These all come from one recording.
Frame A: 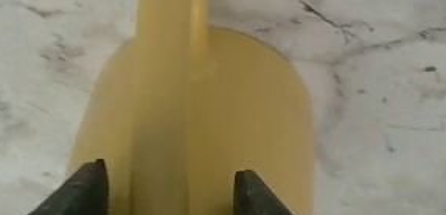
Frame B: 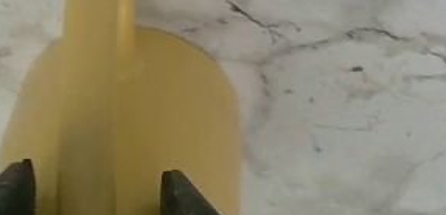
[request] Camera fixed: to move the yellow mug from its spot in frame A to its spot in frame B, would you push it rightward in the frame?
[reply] No.
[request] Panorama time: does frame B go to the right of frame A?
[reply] Yes.
